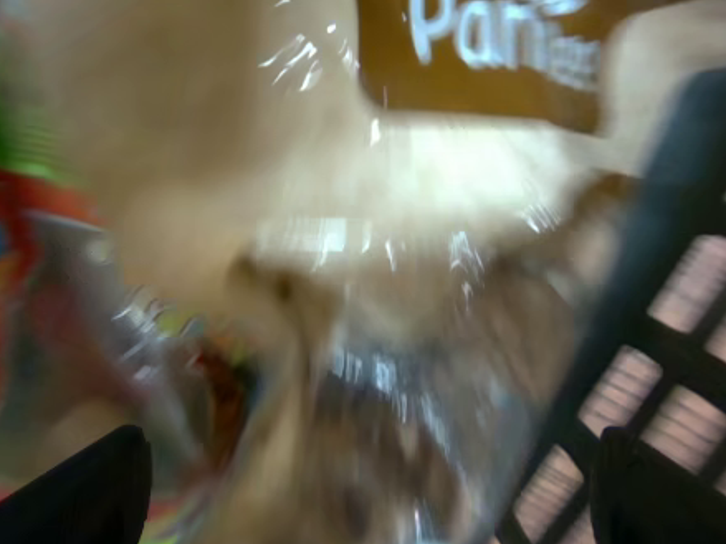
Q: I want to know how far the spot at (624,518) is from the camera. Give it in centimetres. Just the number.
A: 8
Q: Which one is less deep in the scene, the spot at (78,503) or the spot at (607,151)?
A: spot at (78,503)
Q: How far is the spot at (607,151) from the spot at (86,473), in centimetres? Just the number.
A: 15
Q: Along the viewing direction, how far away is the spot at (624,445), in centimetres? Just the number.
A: 8
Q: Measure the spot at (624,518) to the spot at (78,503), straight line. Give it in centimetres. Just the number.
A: 8
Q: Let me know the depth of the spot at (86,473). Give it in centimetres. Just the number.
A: 8
